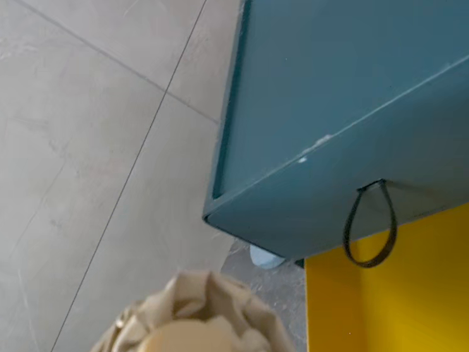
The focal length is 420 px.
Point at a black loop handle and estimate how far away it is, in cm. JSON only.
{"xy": [380, 183], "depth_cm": 19.2}
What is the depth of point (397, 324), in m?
0.293
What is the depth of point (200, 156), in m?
0.689
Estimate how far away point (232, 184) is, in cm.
24.7
